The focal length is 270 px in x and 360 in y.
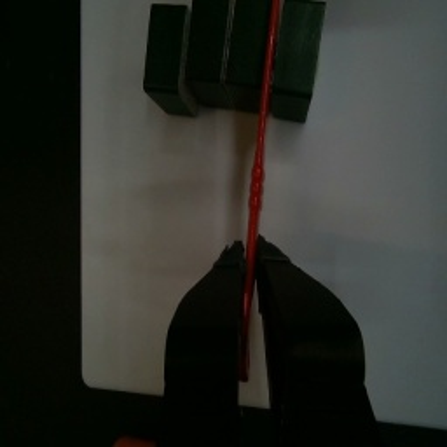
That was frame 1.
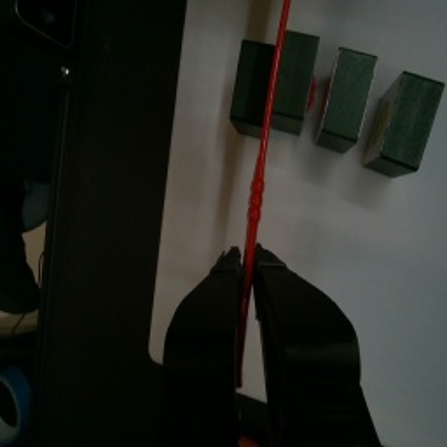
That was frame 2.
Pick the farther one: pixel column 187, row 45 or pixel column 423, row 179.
Pixel column 187, row 45
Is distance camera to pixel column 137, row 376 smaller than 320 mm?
Yep
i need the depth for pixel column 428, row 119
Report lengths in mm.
About 140 mm
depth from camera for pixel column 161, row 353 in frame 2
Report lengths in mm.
About 216 mm
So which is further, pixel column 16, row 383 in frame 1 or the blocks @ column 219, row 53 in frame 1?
Pixel column 16, row 383 in frame 1
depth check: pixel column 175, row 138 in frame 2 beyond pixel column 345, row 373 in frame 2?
Yep
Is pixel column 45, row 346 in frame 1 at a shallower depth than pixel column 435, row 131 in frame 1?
Nope
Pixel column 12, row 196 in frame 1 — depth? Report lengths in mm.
About 204 mm
